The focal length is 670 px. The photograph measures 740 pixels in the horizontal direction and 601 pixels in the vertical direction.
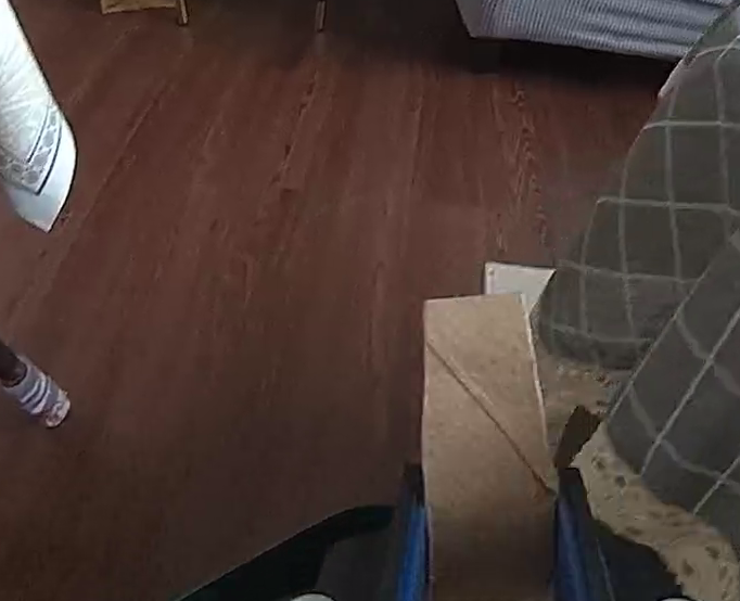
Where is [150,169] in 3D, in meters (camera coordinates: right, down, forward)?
(-0.337, -0.195, 0.961)

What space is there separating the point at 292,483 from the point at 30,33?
1211 mm

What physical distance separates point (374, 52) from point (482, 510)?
1.206 meters

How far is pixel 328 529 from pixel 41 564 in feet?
1.369

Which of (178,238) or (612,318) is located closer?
(612,318)

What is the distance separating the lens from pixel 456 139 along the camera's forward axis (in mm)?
1027

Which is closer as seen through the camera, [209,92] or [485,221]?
[485,221]

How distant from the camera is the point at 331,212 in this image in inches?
35.79

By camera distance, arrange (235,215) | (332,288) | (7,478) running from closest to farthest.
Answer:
(7,478), (332,288), (235,215)

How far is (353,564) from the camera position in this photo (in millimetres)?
92

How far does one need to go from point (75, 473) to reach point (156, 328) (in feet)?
0.668

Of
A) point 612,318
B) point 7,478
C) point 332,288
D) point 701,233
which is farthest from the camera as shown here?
point 332,288

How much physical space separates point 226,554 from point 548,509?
0.567 m

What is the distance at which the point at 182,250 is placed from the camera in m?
0.858

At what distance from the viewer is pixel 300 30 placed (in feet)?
4.097

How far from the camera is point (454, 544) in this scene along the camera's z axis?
10.4cm

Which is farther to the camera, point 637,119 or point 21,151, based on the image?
point 637,119

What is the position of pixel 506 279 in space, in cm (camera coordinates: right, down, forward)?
(17.3, -2.7, 83.7)

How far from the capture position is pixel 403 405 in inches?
28.22

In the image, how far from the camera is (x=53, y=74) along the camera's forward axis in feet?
3.788

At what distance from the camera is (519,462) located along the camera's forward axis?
0.108m

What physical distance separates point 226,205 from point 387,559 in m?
0.863

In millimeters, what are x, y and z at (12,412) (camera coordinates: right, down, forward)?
(-421, 124, 689)
